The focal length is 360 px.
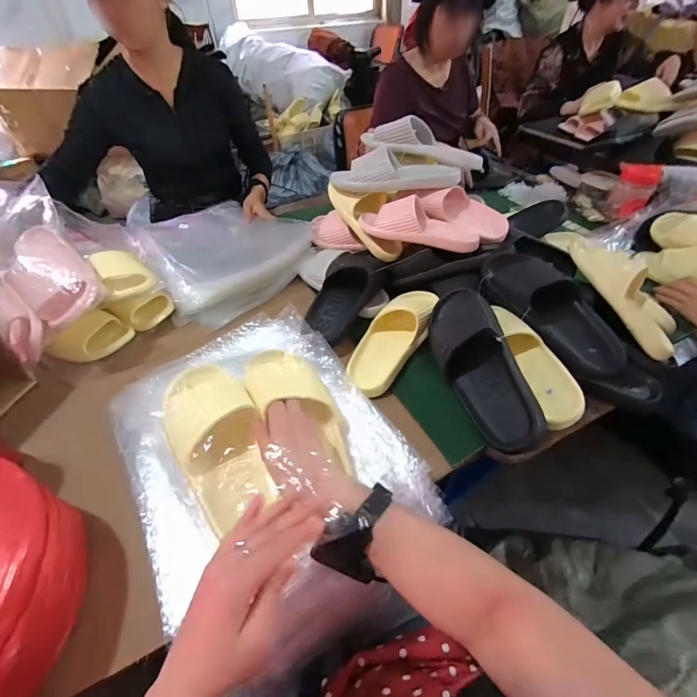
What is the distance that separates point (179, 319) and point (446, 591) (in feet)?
2.21

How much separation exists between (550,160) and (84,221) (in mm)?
1574

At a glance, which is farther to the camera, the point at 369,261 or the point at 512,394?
the point at 369,261

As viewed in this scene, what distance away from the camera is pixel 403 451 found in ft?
1.66

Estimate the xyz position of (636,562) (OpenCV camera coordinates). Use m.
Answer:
(0.717, 0.534, 0.905)

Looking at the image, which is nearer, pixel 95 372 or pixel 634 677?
pixel 634 677

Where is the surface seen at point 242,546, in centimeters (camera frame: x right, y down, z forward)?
(-8.9, 16.6, 30.5)

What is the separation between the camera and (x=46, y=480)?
510 mm

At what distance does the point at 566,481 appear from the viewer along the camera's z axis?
4.100ft

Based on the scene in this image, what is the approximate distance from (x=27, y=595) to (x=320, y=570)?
0.914 ft

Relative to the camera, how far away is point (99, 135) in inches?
39.91

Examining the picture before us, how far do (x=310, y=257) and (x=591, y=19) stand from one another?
1894 mm

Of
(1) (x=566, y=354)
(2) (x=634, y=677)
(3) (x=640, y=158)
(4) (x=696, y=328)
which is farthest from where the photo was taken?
(3) (x=640, y=158)

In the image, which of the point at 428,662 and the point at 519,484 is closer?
the point at 428,662

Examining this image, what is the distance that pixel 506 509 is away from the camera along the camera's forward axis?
52.00 inches

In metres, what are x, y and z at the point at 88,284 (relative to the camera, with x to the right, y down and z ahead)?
(-0.433, -0.106, 0.604)

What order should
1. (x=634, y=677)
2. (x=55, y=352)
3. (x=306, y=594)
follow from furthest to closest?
(x=55, y=352) > (x=306, y=594) > (x=634, y=677)

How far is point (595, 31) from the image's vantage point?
1654 mm

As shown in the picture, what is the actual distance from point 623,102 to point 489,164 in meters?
0.44

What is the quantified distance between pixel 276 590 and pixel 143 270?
66.0 cm

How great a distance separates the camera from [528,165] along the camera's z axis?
4.918 feet

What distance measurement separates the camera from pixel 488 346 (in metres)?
0.53

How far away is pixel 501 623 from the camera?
1.019 ft
